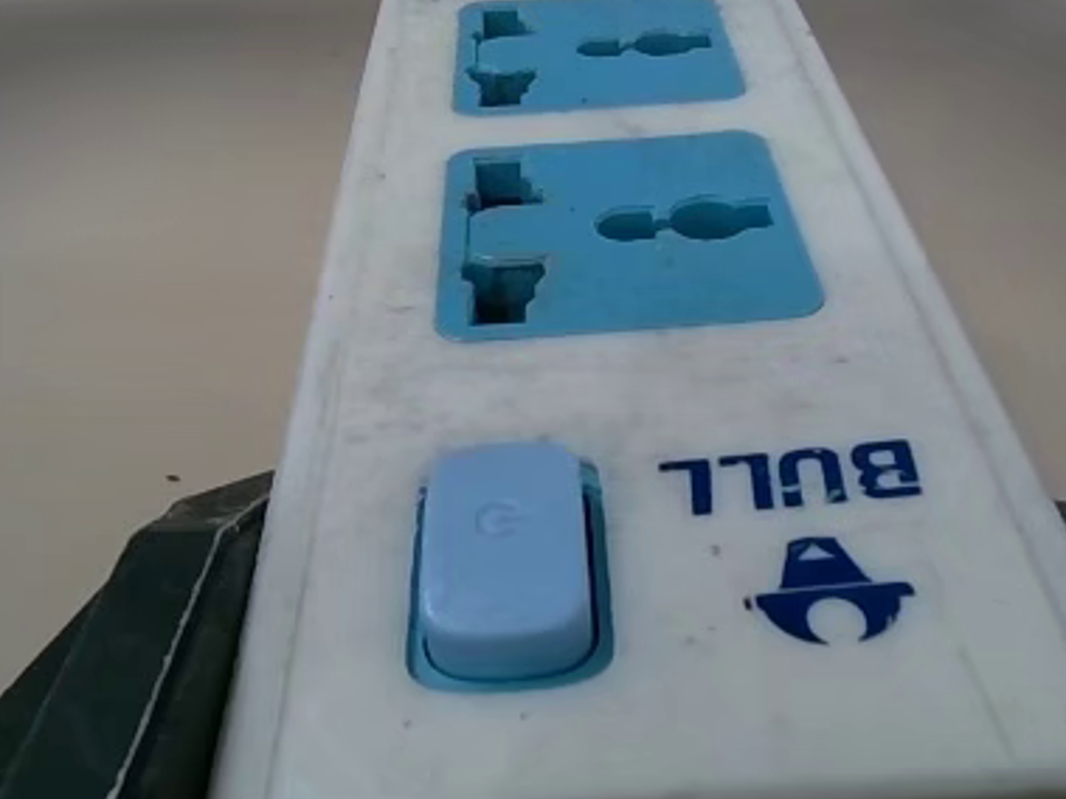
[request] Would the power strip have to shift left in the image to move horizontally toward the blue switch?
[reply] Yes.
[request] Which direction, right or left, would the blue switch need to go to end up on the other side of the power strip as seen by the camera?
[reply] Right.
